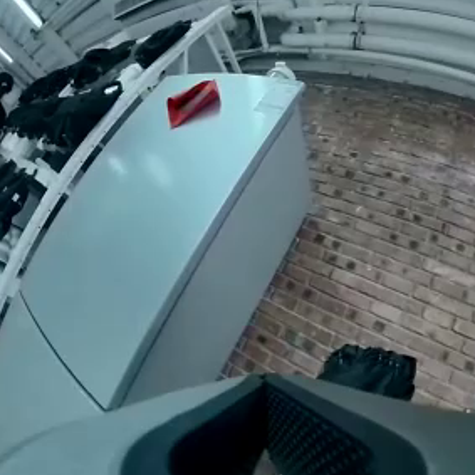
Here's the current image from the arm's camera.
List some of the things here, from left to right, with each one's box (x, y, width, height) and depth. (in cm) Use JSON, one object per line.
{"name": "black clothing pile", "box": [7, 82, 116, 69], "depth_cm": 69.4}
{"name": "black clothing pile", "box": [18, 42, 116, 64], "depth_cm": 106.3}
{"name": "black clothing pile", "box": [133, 20, 58, 49], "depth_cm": 76.7}
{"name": "red cloth", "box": [168, 81, 52, 48], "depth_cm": 62.0}
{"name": "black clothing pile", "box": [317, 344, 99, 55], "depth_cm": 21.3}

